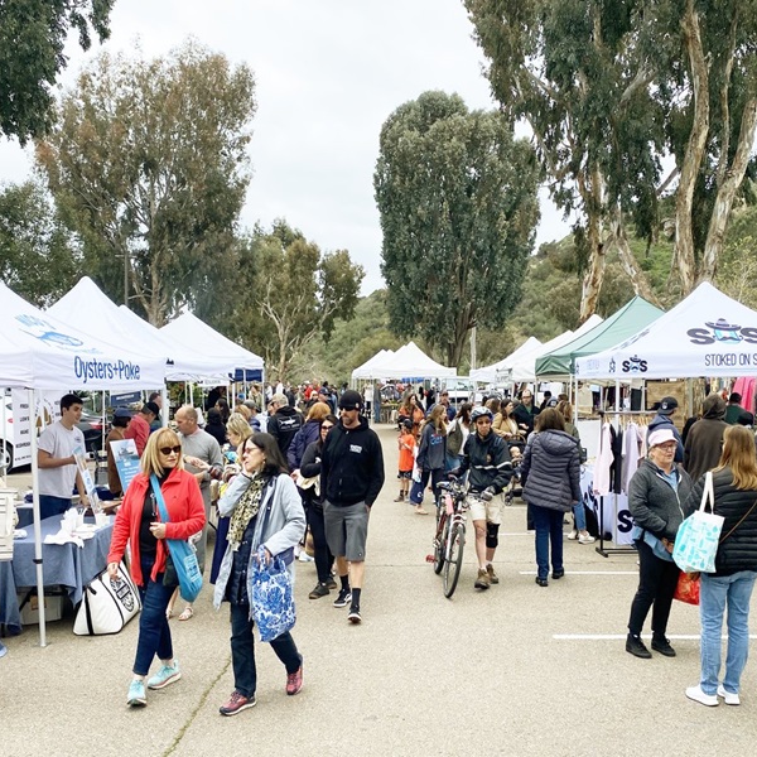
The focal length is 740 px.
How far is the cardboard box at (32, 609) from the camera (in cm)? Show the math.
Endpoints: (19, 607), (64, 607)
Physical size ≈ 34.6 cm
Apparent size = 64 - 19 = 45 px
Distance = focal length · physical size / apparent size = 740 · 34.6 / 45 = 569.0 cm
